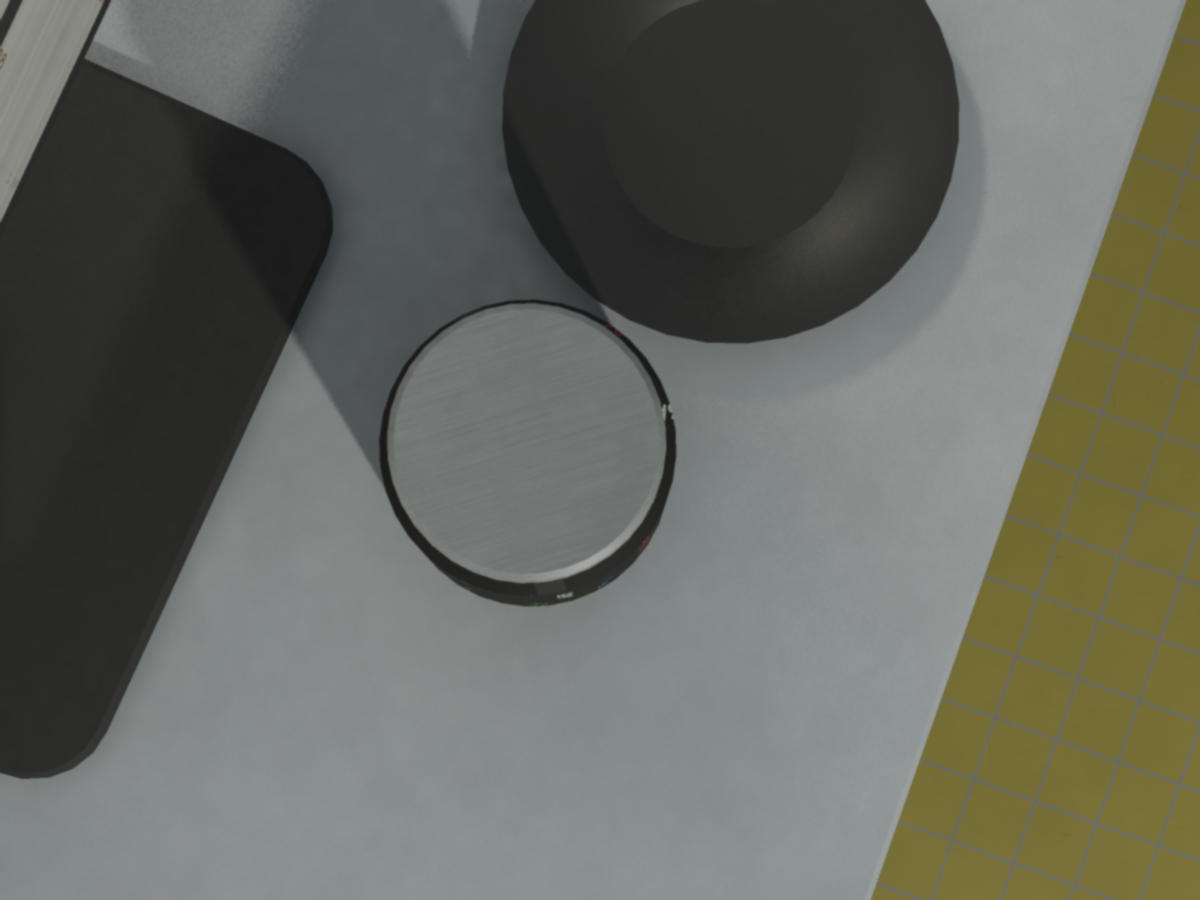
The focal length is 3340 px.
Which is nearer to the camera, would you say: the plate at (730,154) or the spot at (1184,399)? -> plate at (730,154)
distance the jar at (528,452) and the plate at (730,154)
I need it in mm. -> 164
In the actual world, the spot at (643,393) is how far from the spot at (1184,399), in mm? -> 955
